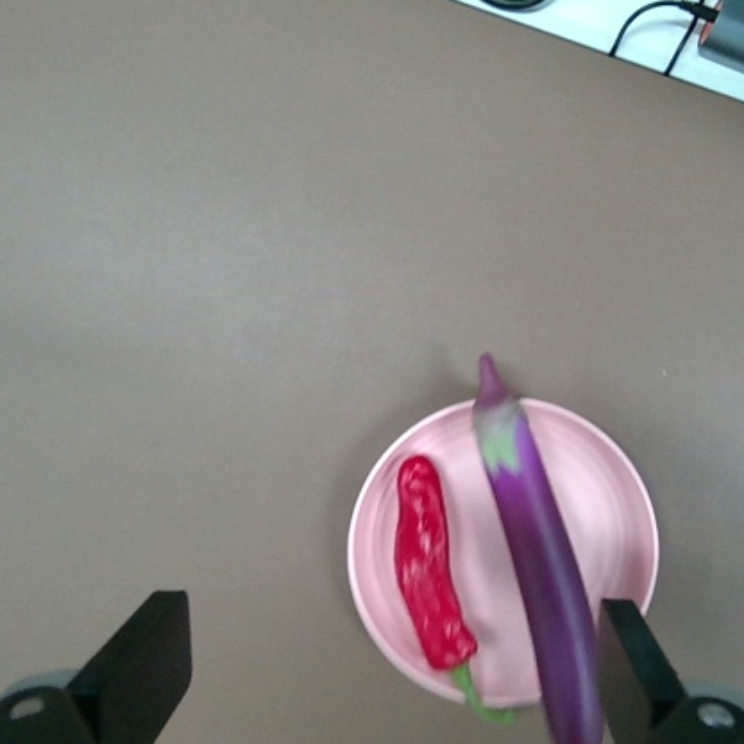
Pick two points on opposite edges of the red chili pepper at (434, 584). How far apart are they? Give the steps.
True span: about 16.1 cm
Edges: (400, 470), (472, 707)
Span in the image = sqrt((472 - 400)^2 + (707 - 470)^2) = 248 px
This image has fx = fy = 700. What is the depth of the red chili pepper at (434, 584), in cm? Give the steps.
Distance from the camera = focal length * true span / span in the image = 700 * 16.1 / 248 = 45.4 cm
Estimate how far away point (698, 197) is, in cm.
46.8
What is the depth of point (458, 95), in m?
0.47
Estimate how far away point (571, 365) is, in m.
0.47
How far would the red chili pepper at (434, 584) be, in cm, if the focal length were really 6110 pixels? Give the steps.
Distance from the camera = focal length * true span / span in the image = 6110 * 16.1 / 248 = 396.7 cm
